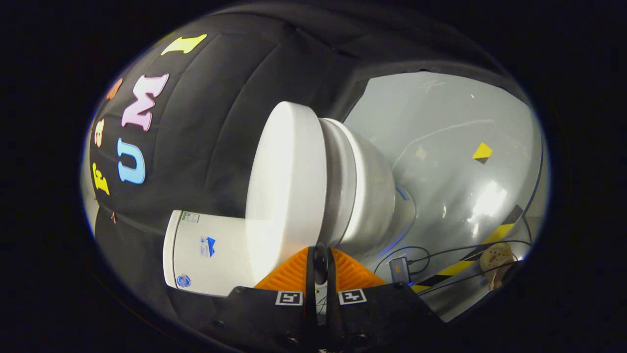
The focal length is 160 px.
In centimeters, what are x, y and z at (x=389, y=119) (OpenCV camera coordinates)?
(25.3, -25.5, 48.7)

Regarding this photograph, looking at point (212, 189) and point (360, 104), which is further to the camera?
point (212, 189)

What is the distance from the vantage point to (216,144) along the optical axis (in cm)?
66.6

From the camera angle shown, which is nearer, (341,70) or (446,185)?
(446,185)

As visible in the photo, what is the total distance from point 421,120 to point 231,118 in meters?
0.768

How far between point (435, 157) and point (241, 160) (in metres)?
0.842

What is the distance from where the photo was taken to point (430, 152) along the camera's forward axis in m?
0.330

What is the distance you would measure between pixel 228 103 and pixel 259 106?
0.514 ft

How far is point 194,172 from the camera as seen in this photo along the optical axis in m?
0.696

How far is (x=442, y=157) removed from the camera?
0.970ft

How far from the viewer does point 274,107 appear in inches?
26.70

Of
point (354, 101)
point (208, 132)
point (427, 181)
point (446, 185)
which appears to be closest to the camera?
point (446, 185)

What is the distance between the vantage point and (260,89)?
0.591 metres

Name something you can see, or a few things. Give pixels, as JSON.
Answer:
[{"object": "bowl", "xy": [362, 191]}, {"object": "white tank", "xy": [205, 255]}, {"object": "toilet lid", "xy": [286, 186]}]

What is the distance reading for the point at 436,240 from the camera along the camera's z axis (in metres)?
0.252

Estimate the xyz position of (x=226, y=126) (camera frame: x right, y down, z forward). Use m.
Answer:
(-0.441, -0.309, 0.636)

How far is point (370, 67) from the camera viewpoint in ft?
1.979

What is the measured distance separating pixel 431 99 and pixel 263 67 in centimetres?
70.1
